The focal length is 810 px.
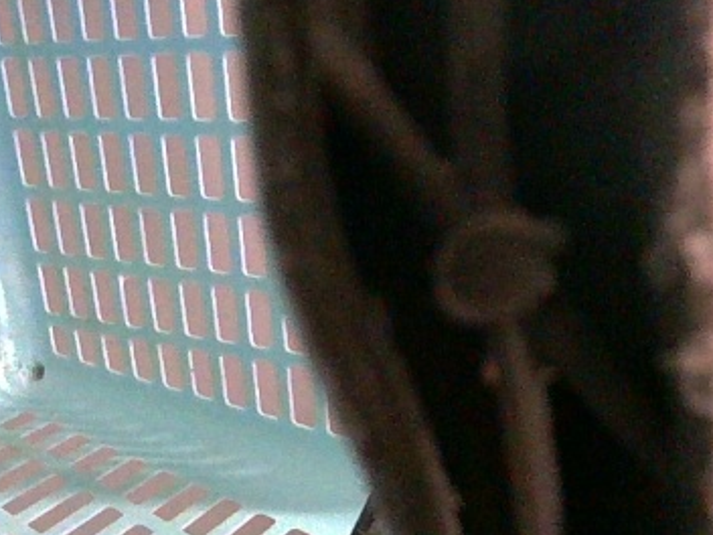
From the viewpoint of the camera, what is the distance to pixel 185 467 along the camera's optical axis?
0.294 m

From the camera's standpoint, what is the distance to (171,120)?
0.284m

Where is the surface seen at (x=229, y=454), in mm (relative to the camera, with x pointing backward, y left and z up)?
(-297, 47, -69)

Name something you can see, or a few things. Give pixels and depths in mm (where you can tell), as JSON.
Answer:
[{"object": "brown handle", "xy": [491, 280]}, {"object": "basket", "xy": [104, 96], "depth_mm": 294}]

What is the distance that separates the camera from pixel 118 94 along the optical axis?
290 mm

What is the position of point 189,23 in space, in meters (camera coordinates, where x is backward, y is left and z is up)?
(-0.269, 0.055, 0.080)

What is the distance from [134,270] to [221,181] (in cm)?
5.8

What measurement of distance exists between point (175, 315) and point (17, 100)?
0.102 meters

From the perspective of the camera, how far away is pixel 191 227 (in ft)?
0.965

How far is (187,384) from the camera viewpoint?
0.318 meters

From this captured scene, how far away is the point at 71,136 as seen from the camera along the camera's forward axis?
0.306 meters

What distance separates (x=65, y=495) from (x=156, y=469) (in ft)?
0.107

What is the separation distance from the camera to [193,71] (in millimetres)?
274

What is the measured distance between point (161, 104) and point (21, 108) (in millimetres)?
68

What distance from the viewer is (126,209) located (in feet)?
1.002
